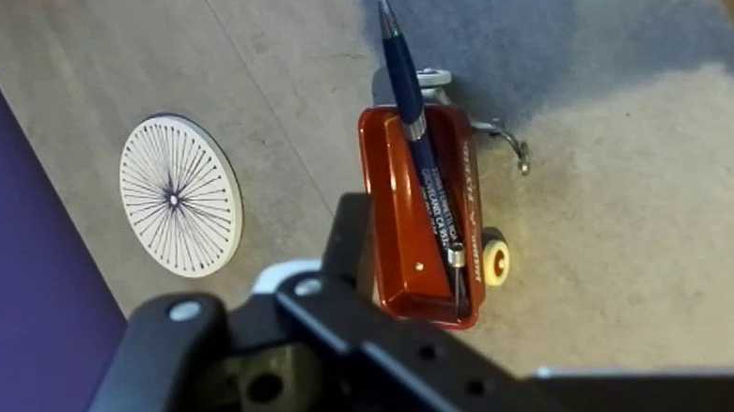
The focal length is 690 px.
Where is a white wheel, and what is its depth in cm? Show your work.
Location: (495, 255)
Edges: (496, 238), (496, 286)
Size in the image = 286 − 238 = 48 px
Real size ≈ 2.3 cm
Distance = focal length × real size ÷ size in the image = 690 × 2.3 ÷ 48 = 33.1 cm
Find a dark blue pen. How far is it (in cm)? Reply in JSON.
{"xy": [399, 63], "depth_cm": 27.6}
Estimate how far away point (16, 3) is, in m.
0.488
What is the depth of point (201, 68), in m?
0.409
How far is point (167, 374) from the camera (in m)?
0.093
